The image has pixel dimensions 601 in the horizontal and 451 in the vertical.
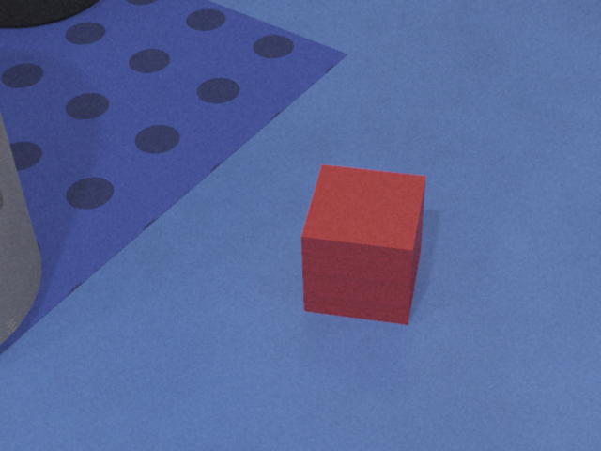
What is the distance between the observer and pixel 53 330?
31.9cm

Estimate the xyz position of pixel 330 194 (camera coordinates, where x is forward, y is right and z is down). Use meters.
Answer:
(0.312, 0.009, -0.009)

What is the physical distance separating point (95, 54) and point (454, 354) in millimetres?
197

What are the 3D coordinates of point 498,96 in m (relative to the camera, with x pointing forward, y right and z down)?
(0.395, 0.072, -0.047)

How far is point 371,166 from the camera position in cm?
36.8

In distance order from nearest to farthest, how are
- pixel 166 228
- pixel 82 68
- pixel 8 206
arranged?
pixel 8 206 < pixel 166 228 < pixel 82 68

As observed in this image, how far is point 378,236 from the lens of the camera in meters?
0.299

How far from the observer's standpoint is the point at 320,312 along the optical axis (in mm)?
321

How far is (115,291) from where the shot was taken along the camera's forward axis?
330 mm

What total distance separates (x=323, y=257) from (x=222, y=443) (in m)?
0.058

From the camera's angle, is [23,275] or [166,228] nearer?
[23,275]

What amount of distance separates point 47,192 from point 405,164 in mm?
122

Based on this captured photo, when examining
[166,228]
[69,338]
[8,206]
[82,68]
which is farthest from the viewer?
[82,68]

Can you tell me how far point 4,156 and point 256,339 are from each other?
8.8 cm

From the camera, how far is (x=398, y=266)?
300 mm

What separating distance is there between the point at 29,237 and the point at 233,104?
4.27 inches

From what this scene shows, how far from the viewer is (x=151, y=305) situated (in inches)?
12.80

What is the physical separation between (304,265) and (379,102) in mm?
106

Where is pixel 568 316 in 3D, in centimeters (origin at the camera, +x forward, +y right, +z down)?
(31.7, 7.9, 2.7)

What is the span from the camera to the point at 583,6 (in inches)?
17.17

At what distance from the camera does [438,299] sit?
1.062 feet

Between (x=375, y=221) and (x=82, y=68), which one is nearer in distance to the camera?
(x=375, y=221)
